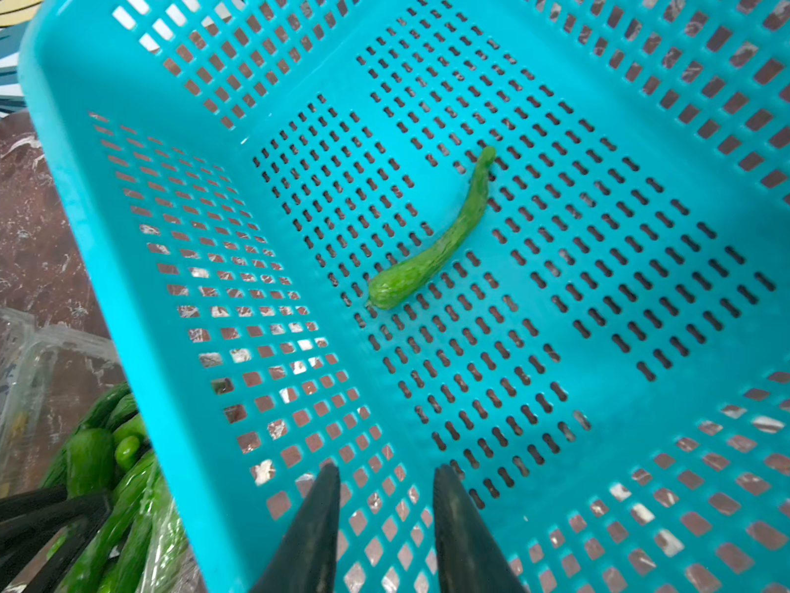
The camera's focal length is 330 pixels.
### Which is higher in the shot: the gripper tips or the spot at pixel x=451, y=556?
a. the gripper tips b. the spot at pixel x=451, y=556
a. the gripper tips

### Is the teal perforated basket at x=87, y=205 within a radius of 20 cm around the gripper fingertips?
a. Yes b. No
a. Yes

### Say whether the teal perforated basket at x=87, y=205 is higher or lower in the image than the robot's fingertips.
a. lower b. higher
b. higher

